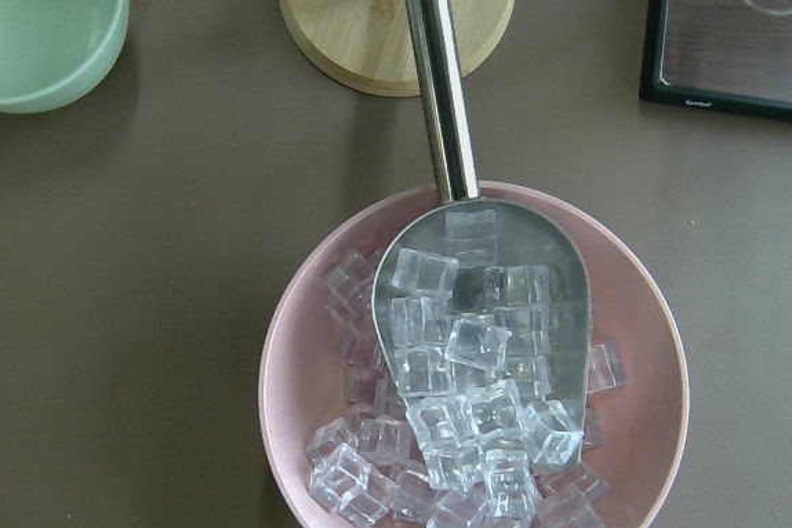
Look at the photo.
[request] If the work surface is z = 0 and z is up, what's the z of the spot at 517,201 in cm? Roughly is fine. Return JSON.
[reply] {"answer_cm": 10}
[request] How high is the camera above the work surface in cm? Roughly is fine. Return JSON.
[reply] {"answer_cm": 39}
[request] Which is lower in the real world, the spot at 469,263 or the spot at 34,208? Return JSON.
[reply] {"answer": "spot at 34,208"}
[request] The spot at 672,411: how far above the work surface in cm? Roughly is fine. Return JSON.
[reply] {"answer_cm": 9}
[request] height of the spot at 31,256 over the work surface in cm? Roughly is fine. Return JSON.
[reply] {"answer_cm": 0}
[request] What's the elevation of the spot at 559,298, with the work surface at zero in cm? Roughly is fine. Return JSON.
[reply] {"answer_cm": 10}
